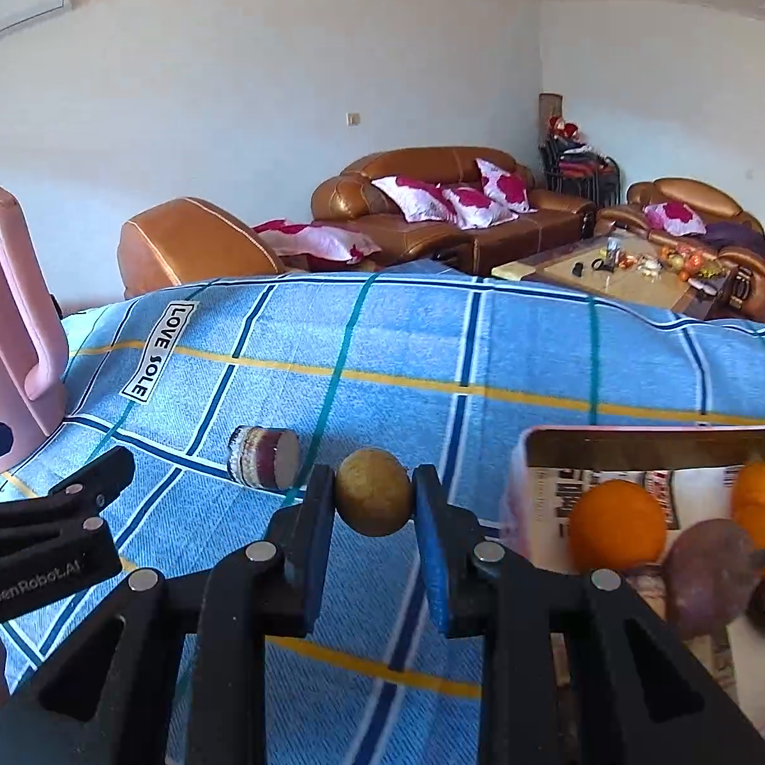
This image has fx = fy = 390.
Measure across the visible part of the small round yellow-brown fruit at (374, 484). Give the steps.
Actual size ≈ 2.7 cm
Opposite edges: (374, 447), (374, 537)
Apparent size = 537 - 447 = 90 px
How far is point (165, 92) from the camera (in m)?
1.466
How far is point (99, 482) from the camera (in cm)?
12.1
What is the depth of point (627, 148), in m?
2.752
